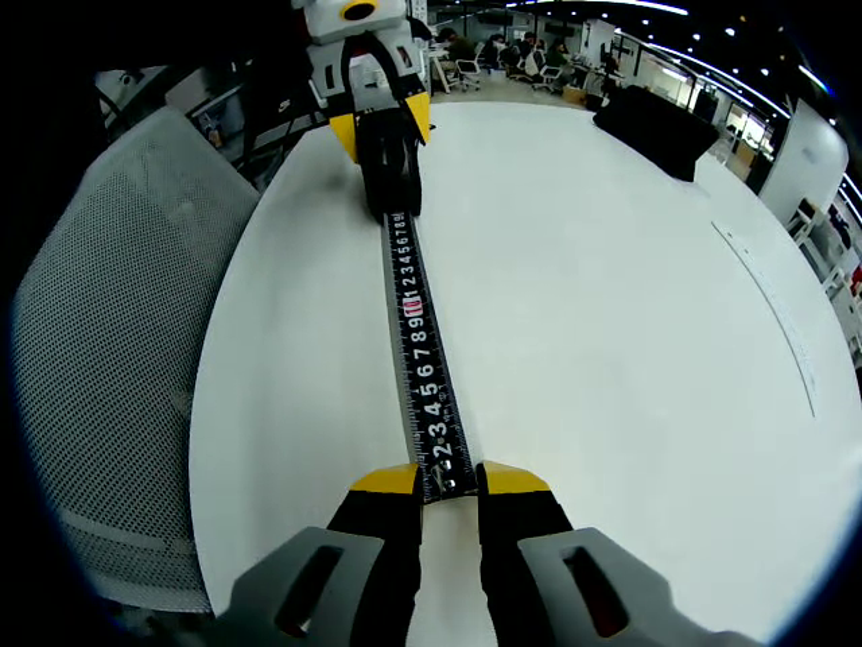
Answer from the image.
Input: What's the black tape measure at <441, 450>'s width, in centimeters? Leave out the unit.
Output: 2.3
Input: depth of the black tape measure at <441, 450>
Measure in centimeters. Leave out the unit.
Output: 11.7
